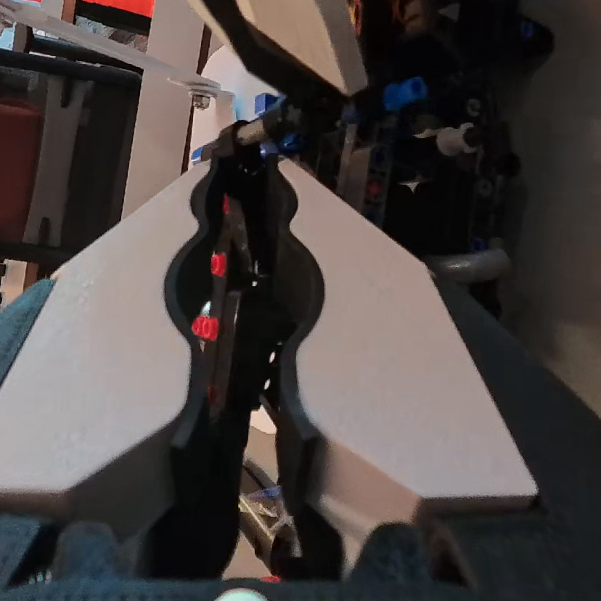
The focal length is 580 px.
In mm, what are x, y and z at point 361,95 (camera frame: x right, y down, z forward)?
(14, -52, 141)

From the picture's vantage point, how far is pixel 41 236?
1337mm

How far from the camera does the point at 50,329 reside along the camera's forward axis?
83 millimetres

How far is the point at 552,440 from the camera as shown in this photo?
7.5 cm

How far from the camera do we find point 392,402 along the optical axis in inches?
3.05

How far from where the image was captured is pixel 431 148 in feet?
0.489

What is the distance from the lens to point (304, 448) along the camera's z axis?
0.074m

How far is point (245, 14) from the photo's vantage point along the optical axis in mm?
110

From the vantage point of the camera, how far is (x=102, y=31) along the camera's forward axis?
11.099 ft

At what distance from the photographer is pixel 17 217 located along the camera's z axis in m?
1.301
